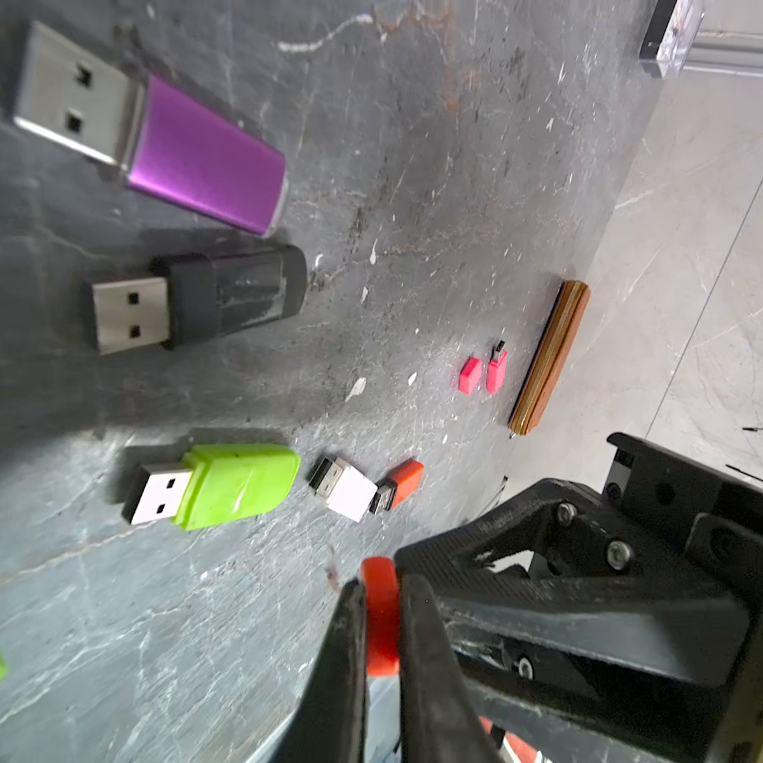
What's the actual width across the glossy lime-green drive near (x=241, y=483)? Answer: approx. 20 mm
